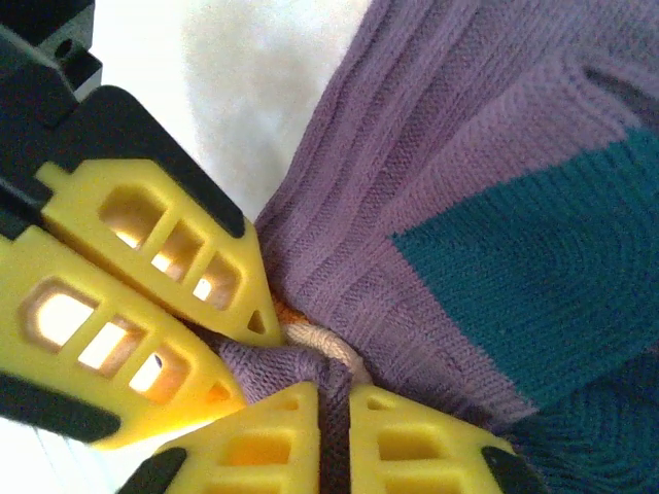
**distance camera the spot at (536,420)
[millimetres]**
72 mm.

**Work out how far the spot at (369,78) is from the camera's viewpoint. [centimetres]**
9.4 cm.

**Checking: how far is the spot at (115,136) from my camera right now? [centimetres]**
7.1 cm.

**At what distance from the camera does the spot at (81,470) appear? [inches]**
8.1 in.

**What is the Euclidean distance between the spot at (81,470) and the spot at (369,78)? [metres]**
0.234 m.

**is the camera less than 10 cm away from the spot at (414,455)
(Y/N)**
Y.

